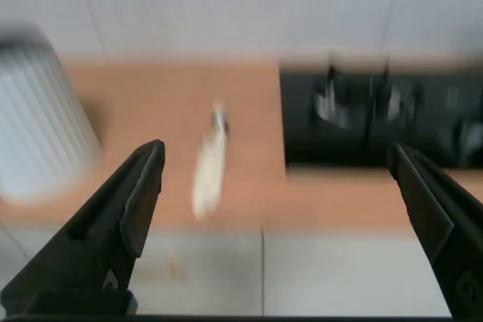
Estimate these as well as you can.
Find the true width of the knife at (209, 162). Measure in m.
around 0.050 m
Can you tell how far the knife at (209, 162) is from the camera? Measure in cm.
around 50.5 cm
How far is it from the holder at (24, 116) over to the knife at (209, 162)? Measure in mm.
around 258 mm
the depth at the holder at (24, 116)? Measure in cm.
around 38.5 cm
